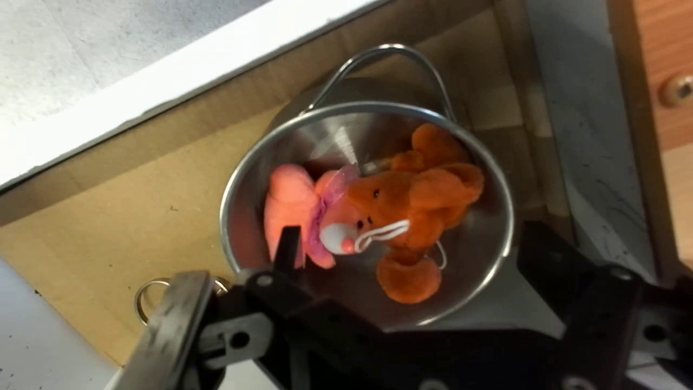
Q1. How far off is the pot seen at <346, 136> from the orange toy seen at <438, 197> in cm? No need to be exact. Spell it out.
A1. Six centimetres

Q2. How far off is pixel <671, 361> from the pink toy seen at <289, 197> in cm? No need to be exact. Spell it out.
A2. Fourteen centimetres

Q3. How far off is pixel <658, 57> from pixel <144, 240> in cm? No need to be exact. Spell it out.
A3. Twenty-five centimetres

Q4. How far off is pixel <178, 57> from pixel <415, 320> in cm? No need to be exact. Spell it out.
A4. Fifteen centimetres

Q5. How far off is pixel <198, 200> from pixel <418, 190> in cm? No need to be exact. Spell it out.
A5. Thirteen centimetres

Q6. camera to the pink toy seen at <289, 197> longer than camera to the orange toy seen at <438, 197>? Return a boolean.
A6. True

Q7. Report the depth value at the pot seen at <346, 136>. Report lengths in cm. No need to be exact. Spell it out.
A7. Nineteen centimetres

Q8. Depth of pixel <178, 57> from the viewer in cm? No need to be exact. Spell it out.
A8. Twelve centimetres

